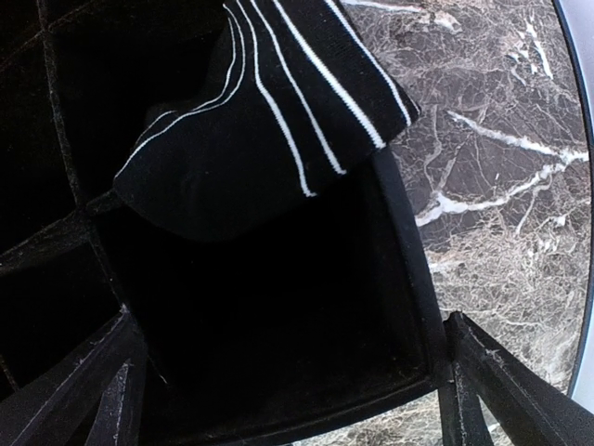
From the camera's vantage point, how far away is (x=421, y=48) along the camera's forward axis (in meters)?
0.14

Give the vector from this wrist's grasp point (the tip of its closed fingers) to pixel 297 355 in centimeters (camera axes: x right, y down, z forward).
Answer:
(0.2, 1.4, 2.0)

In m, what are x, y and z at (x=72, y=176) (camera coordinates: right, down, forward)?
(-0.071, -0.016, 0.088)

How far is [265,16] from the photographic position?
0.255 ft

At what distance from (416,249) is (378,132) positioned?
2.9 centimetres

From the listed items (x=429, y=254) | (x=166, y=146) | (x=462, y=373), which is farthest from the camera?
(x=429, y=254)

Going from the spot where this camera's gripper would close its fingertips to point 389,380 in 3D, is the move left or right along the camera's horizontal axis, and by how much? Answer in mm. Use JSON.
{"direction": "right", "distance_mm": 27}

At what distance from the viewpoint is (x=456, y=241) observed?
146 mm

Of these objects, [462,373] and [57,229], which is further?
[57,229]

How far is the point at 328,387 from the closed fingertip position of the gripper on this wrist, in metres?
0.02

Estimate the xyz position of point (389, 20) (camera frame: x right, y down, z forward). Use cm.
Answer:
(5.3, -10.5, 13.7)

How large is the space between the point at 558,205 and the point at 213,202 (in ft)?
0.63

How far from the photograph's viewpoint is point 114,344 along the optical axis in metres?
0.07

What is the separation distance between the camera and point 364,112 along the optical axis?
6.8cm

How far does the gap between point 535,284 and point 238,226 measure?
0.18 metres

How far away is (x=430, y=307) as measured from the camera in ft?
0.24

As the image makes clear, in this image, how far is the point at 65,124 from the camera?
0.09 metres

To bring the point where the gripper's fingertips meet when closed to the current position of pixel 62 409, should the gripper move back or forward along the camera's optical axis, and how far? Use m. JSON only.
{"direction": "back", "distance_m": 0.037}

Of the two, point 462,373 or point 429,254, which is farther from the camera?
point 429,254

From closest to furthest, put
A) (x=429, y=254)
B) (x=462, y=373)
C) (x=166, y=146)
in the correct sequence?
(x=462, y=373)
(x=166, y=146)
(x=429, y=254)

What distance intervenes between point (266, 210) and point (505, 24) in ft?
0.62

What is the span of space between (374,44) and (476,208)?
9.8 centimetres

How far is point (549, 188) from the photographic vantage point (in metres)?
0.14

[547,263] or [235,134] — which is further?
[547,263]

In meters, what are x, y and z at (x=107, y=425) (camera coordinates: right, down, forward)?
(-0.048, 0.053, 0.063)

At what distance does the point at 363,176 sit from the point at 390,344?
0.05 m

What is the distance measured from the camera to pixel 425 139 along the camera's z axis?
14.2cm
